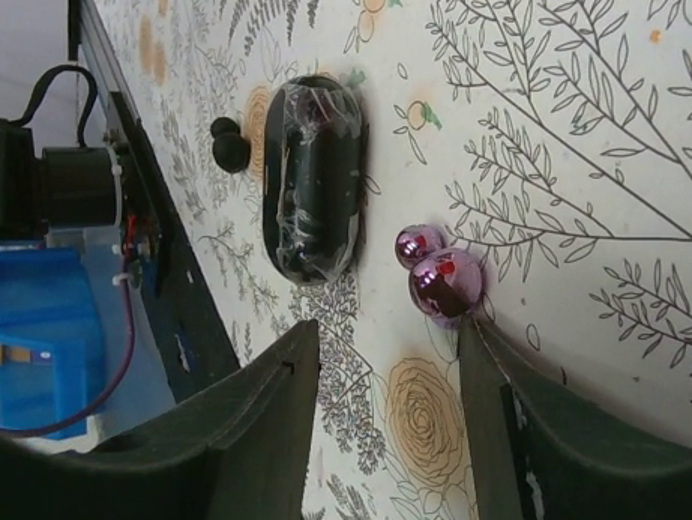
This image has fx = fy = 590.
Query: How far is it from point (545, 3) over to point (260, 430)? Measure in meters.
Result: 0.102 meters
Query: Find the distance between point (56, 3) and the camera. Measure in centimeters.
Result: 67.2 centimeters
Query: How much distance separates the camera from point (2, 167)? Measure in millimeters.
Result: 415 millimeters
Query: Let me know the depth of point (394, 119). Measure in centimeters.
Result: 17.3 centimeters
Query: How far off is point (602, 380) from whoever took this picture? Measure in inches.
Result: 4.6 inches
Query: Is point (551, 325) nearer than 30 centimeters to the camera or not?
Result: yes
